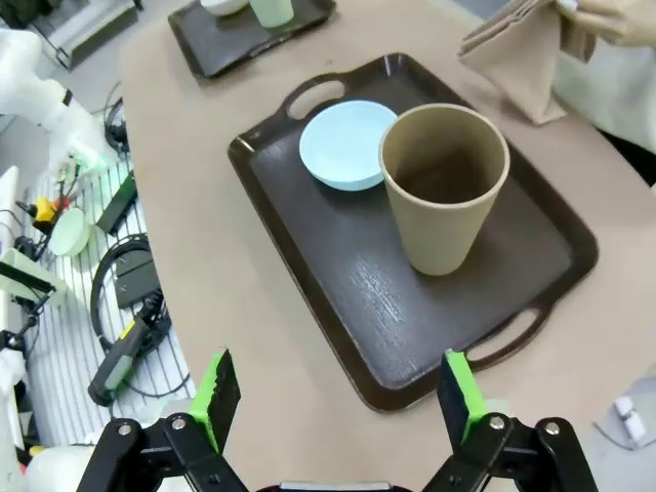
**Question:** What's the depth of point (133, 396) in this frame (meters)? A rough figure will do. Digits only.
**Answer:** 0.54

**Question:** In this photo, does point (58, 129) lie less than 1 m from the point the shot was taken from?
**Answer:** yep

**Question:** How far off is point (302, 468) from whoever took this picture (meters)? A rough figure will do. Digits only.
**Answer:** 0.32

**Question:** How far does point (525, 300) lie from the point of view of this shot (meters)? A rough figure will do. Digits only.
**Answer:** 0.33

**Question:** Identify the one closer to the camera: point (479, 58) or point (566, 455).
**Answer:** point (566, 455)

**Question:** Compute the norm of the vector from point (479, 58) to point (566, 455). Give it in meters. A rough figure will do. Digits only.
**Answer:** 0.41

